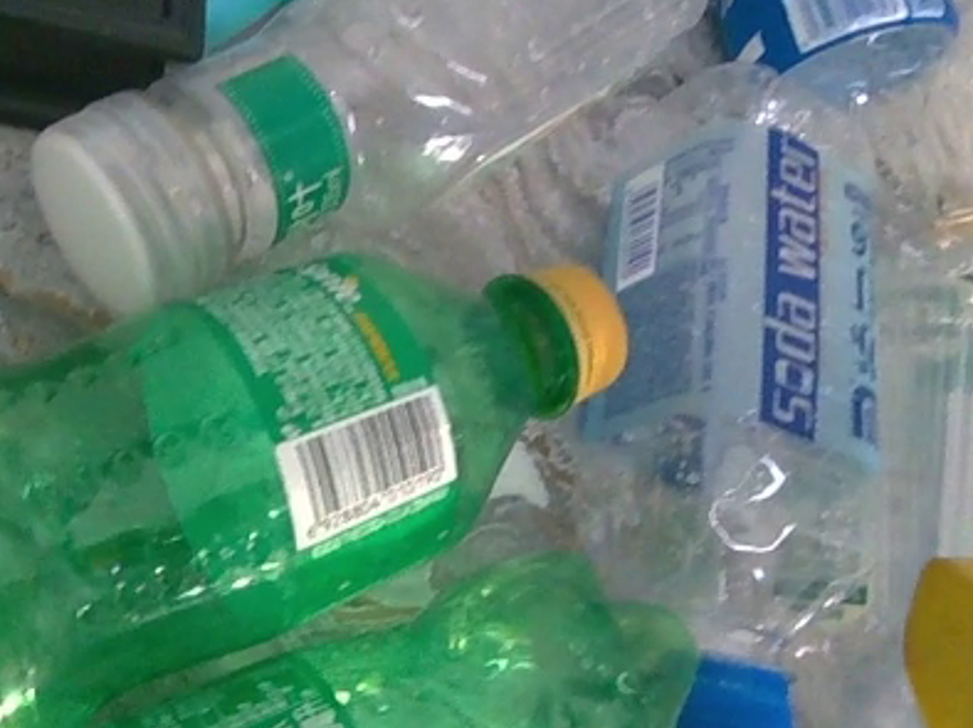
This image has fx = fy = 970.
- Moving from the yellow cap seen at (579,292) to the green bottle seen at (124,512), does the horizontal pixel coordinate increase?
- No
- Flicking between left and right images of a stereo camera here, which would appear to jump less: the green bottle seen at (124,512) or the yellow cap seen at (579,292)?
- The yellow cap
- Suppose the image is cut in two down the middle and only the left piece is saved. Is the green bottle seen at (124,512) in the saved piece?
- Yes
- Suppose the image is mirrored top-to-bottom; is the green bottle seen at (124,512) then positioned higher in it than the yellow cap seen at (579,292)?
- Yes
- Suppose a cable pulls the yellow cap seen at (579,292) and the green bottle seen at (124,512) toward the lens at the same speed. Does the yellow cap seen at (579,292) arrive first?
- No
